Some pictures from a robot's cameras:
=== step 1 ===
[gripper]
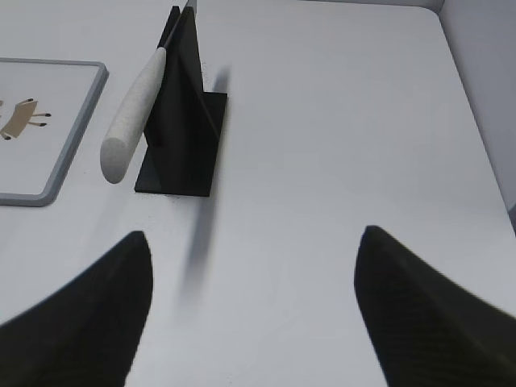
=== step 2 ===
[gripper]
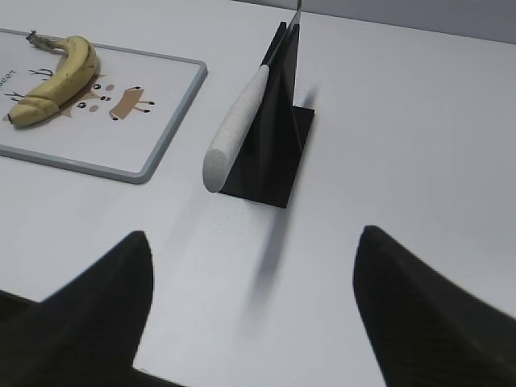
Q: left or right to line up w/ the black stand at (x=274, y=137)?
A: right
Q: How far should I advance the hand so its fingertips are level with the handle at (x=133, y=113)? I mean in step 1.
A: 0.179m
